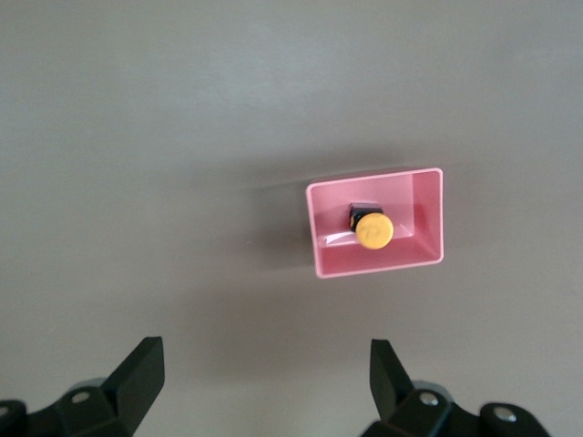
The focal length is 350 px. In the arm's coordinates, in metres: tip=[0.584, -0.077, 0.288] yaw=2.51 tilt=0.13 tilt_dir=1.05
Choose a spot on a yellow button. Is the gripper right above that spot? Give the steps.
Yellow button: at (375, 229)
Going straight down, the gripper lands at: (279, 210)
Gap right in the image ≈ 0.102 m
Gap up in the image ≈ -0.004 m
Image right, in the arm's axes = (cos(yaw), sin(yaw)) = (cos(2.51), sin(2.51)) = (-0.807, 0.590)
Image up, in the arm's axes = (-sin(yaw), cos(yaw)) = (-0.590, -0.807)
Move = gap right × image right + gap up × image up = 0.102 × (-0.807, 0.590) + (-0.004) × (-0.590, -0.807) = (-0.080, 0.063) m
Goal = tip + move = (0.584, -0.077) + (-0.080, 0.063) = (0.504, -0.014) m
Distance to move = √((-0.080)² + 0.063²) = 0.102 m
Lined up (within 0.02 m)? 0.102 ≥ 0.02, so no
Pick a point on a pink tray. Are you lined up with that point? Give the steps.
Pink tray: at (410, 196)
Going straight down, the gripper lands at: (279, 210)
Gap right in the image ≈ 0.166 m
Gap up in the image ≈ 0.015 m
Image right, in the arm's axes = (cos(yaw), sin(yaw)) = (cos(2.51), sin(2.51)) = (-0.807, 0.590)
Image up, in the arm's axes = (-sin(yaw), cos(yaw)) = (-0.590, -0.807)
Move = gap right × image right + gap up × image up = 0.166 × (-0.807, 0.590) + 0.015 × (-0.590, -0.807) = (-0.143, 0.086) m
Goal = tip + move = (0.584, -0.077) + (-0.143, 0.086) = (0.441, 0.009) m
Distance to move = √((-0.143)² + 0.086²) = 0.167 m
Lined up (within 0.02 m)? 0.167 ≥ 0.02, so no
